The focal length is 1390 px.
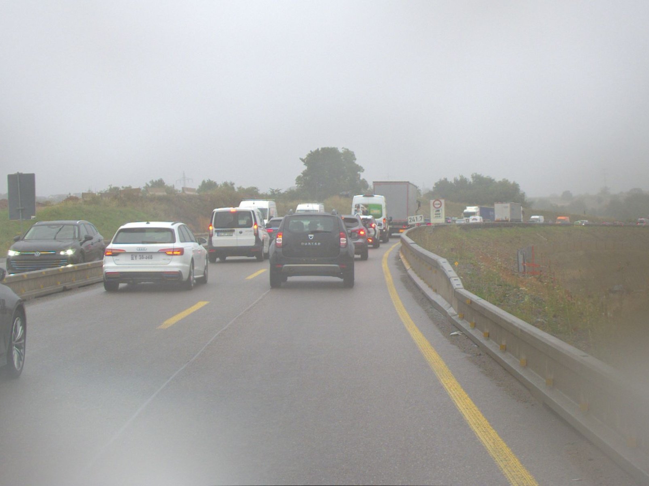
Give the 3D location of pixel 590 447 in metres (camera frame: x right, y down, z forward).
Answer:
(1.56, 1.19, 8.14)

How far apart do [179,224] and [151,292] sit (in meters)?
1.47

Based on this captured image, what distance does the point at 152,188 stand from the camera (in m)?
27.2

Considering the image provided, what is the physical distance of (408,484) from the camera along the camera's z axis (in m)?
7.99

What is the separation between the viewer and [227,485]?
26.4 feet

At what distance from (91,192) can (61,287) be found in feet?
6.43

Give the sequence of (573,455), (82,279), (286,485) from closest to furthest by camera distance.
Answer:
(286,485), (573,455), (82,279)

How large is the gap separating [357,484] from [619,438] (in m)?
1.54

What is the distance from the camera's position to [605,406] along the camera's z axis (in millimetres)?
9305

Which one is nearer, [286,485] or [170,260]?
[286,485]

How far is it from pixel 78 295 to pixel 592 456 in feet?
65.4

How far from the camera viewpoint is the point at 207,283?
27.3 m

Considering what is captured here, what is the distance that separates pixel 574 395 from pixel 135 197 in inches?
723

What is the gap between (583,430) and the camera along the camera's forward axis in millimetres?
9511

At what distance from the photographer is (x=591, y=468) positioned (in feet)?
27.4

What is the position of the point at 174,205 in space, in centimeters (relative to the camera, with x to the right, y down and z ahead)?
(-294, -73, 2727)

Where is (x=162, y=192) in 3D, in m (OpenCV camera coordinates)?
(-3.18, -0.97, 27.25)

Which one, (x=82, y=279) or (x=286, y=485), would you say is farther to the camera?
(x=82, y=279)

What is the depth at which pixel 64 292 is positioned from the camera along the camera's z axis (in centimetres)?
2739

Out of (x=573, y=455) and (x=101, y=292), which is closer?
(x=573, y=455)

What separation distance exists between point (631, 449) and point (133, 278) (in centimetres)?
2003

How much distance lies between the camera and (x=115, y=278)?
2719cm

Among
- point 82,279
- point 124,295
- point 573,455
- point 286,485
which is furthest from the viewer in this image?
point 82,279
